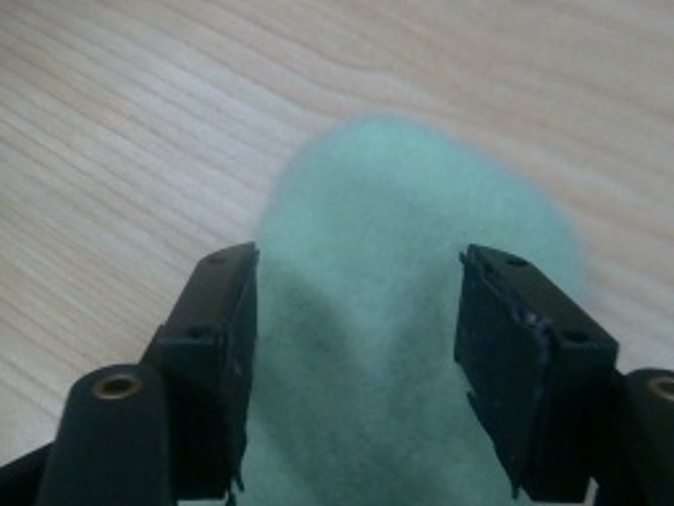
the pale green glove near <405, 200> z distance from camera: 0.130 m
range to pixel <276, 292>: 0.118 m
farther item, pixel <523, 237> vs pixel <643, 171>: pixel <643, 171>
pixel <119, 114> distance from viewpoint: 0.159 m
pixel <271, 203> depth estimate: 0.145 m
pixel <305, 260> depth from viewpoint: 0.121 m
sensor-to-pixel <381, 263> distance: 0.118 m
